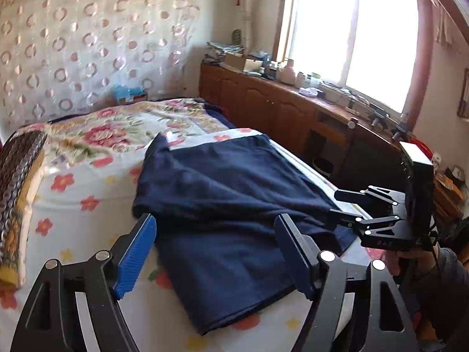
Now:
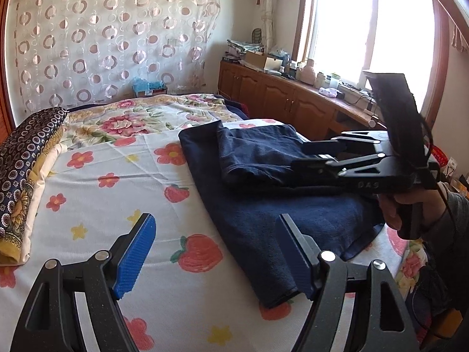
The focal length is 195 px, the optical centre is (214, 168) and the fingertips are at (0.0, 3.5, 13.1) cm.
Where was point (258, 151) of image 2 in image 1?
[232, 165]
